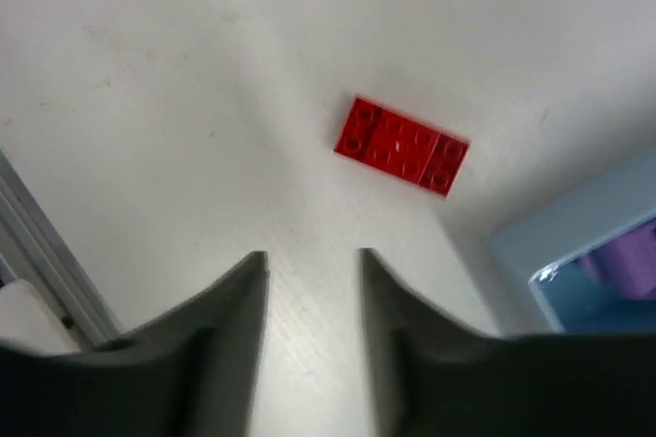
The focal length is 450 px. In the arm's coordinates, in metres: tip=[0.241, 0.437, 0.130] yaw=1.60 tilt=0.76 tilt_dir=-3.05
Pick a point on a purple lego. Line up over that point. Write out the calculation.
Purple lego: pixel (646, 259)
Spot straight below the gripper: (331, 214)
Gap right in the image ≈ 0.137 m
Gap up in the image ≈ -0.011 m
Image right, in the arm's axes = (cos(yaw), sin(yaw)) = (cos(1.60), sin(1.60)) = (-0.029, 1.000)
Image up, in the arm's axes = (-sin(yaw), cos(yaw)) = (-1.000, -0.029)
Move = gap right × image right + gap up × image up = 0.137 × (-0.029, 1.000) + (-0.011) × (-1.000, -0.029) = (0.007, 0.137) m
Target = tip + move = (0.241, 0.437) + (0.007, 0.137) = (0.248, 0.574) m
Length of the move = √(0.007² + 0.137²) = 0.137 m
Lined up already (within 0.02 m)? 0.137 ≥ 0.02, so no
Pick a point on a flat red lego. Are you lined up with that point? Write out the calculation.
Flat red lego: pixel (402, 146)
Spot straight below the gripper: (331, 214)
Gap right in the image ≈ 0.038 m
Gap up in the image ≈ 0.038 m
Image right, in the arm's axes = (cos(yaw), sin(yaw)) = (cos(1.60), sin(1.60)) = (-0.029, 1.000)
Image up, in the arm's axes = (-sin(yaw), cos(yaw)) = (-1.000, -0.029)
Move = gap right × image right + gap up × image up = 0.038 × (-0.029, 1.000) + 0.038 × (-1.000, -0.029) = (-0.039, 0.037) m
Target = tip + move = (0.241, 0.437) + (-0.039, 0.037) = (0.202, 0.474) m
Length of the move = √((-0.039)² + 0.037²) = 0.054 m
Lined up (within 0.02 m)? 0.054 ≥ 0.02, so no
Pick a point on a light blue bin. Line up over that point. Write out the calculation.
Light blue bin: pixel (596, 221)
Spot straight below the gripper: (331, 214)
Gap right in the image ≈ 0.116 m
Gap up in the image ≈ 0.006 m
Image right, in the arm's axes = (cos(yaw), sin(yaw)) = (cos(1.60), sin(1.60)) = (-0.029, 1.000)
Image up, in the arm's axes = (-sin(yaw), cos(yaw)) = (-1.000, -0.029)
Move = gap right × image right + gap up × image up = 0.116 × (-0.029, 1.000) + 0.006 × (-1.000, -0.029) = (-0.009, 0.116) m
Target = tip + move = (0.241, 0.437) + (-0.009, 0.116) = (0.232, 0.553) m
Length of the move = √((-0.009)² + 0.116²) = 0.116 m
Lined up already (within 0.02 m)? 0.116 ≥ 0.02, so no
